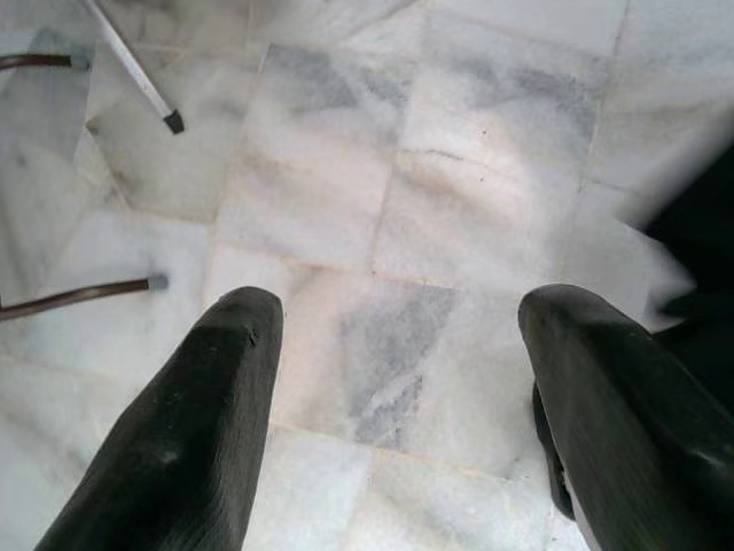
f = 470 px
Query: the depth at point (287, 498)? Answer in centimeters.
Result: 70.0
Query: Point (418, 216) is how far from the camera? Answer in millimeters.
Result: 720
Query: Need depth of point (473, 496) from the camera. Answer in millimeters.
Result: 654
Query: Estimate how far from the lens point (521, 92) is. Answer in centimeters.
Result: 72.0
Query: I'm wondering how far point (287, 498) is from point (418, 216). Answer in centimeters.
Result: 47.6
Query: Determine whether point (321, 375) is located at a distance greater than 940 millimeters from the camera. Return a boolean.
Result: False
